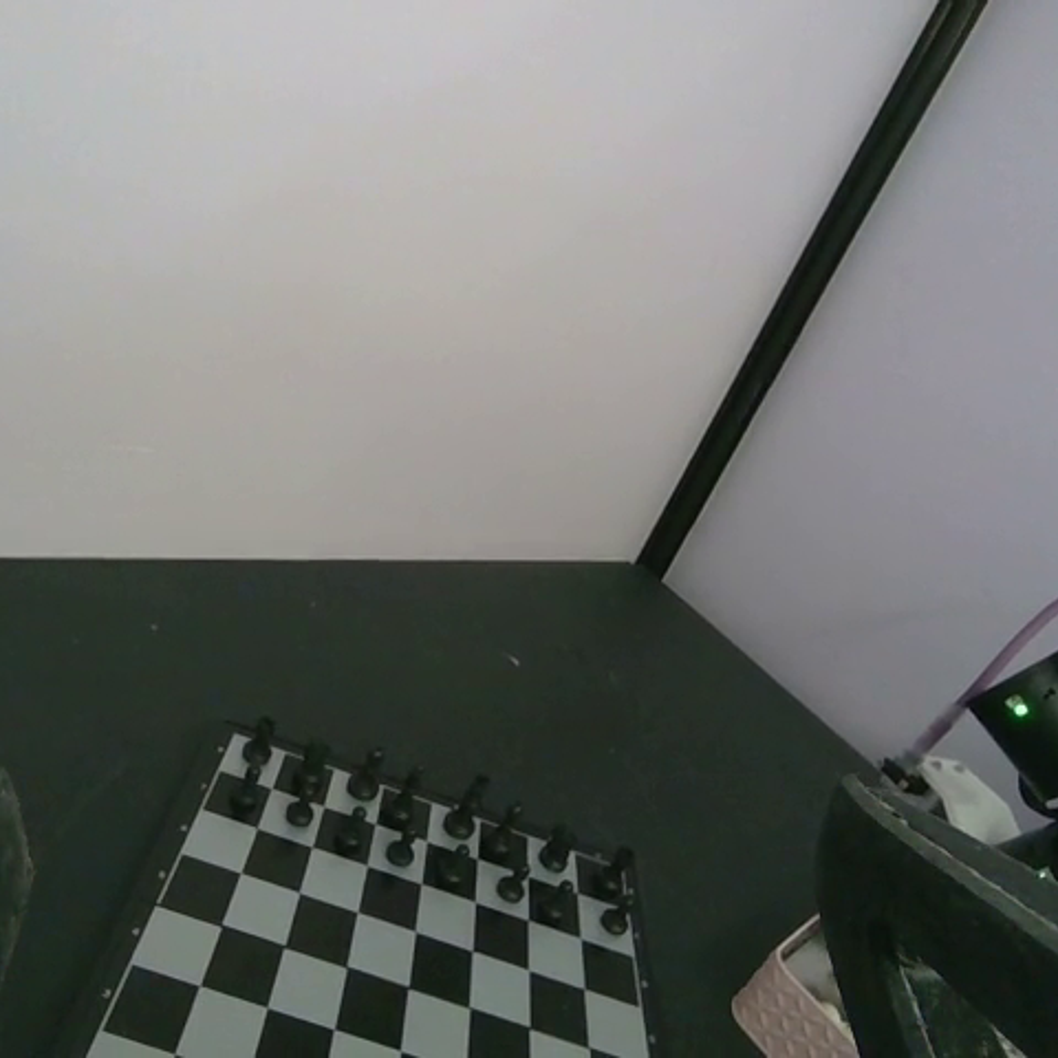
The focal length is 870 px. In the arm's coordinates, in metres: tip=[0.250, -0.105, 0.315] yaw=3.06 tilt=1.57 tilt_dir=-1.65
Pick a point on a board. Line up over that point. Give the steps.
Board: pixel (261, 973)
Going straight down, the gripper lands: below the picture
Offset right in the picture ≈ 0.020 m
Offset up in the picture ≈ 0.196 m
Picture right, in the arm's axes = (cos(yaw), sin(yaw)) = (cos(3.06), sin(3.06)) = (-0.997, 0.082)
Picture up, in the arm's axes = (-sin(yaw), cos(yaw)) = (-0.082, -0.997)
Move = offset right × picture right + offset up × picture up = 0.020 × (-0.997, 0.082) + 0.196 × (-0.082, -0.997) = (-0.036, -0.194) m
Target = tip + move = (0.250, -0.105) + (-0.036, -0.194) = (0.214, -0.299) m
Length of the move = √((-0.036)² + (-0.194)²) = 0.197 m
Already lined up (within 0.02 m)? 0.197 ≥ 0.02, so no
